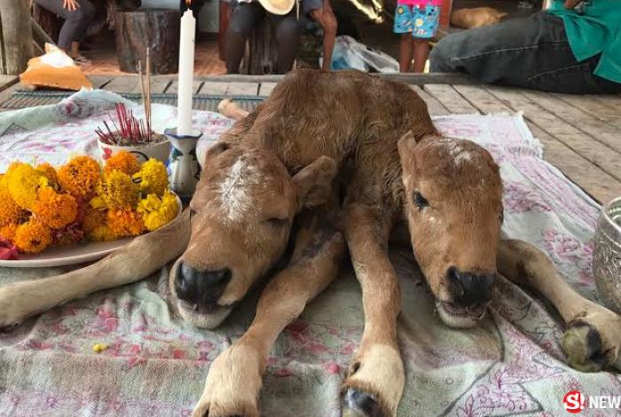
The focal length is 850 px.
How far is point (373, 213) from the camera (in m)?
1.069
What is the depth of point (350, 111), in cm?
111.5
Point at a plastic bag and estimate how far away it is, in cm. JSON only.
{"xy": [361, 57], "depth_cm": 289.9}
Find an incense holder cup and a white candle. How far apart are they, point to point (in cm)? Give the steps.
Incense holder cup: at (138, 149), depth ≈ 114.6 cm
White candle: at (185, 73), depth ≈ 112.4 cm
Difference across the image ≈ 11.9 cm
Depth difference = 114.6 − 112.4 = 2.2 cm
Straight-line distance = √(difference across the image² + depth difference²) = √(11.9² + 2.2²) = 12.1 cm
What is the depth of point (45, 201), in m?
0.998
